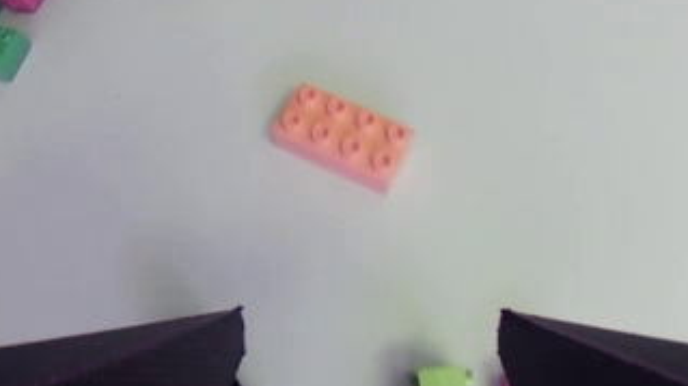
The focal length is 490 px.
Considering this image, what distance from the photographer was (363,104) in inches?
10.25

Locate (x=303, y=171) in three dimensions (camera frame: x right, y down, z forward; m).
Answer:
(-0.021, -0.011, 0.248)

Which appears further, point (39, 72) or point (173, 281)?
point (39, 72)

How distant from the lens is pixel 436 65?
10.59 inches

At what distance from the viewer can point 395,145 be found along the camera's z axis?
0.753ft

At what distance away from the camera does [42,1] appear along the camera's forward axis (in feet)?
0.974

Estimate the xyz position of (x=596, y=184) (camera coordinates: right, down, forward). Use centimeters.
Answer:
(13.7, -0.5, 24.3)

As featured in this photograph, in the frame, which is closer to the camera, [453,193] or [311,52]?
[453,193]

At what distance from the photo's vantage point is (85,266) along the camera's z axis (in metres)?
0.232

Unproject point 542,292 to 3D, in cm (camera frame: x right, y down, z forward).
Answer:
(9.7, 4.9, 22.5)

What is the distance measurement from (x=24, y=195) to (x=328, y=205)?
0.181 metres

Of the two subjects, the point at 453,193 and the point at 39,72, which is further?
the point at 39,72

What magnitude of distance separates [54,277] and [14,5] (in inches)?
8.34

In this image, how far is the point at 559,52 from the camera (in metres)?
0.273

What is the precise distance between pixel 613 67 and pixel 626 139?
5.1 centimetres

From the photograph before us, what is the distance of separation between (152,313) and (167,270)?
2.3cm

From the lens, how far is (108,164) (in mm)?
251

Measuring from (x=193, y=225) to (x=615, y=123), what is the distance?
0.796ft

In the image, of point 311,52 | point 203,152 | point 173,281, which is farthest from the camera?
point 311,52

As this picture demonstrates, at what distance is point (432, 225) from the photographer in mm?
237

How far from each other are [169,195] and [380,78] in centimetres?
13.0

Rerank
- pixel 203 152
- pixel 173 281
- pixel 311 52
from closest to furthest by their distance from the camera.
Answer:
pixel 173 281
pixel 203 152
pixel 311 52

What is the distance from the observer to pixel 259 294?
0.227 meters
